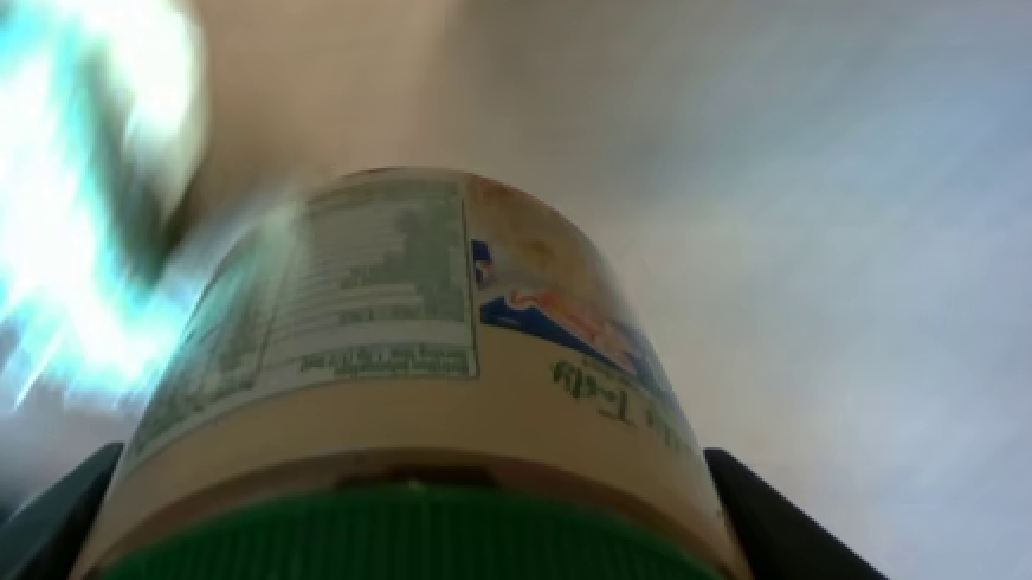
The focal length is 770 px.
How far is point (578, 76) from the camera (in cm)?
16.7
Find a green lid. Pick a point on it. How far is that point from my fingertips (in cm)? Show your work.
Where the fingertips would meet: pixel (436, 489), depth: about 9.5 cm
Green lid: pixel (379, 557), depth: about 5.9 cm
Forward = object depth - fingertip depth = 5.9 - 9.5 = -3.6 cm
Right of the fingertips: about -0.4 cm
Down from the fingertips: about -0.8 cm
Straight-line distance = sqrt(forward^2 + right^2 + down^2) = sqrt((-3.6)^2 + (-0.4)^2 + (-0.8)^2) = 3.7 cm
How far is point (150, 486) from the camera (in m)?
0.072
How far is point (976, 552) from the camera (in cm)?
21.2
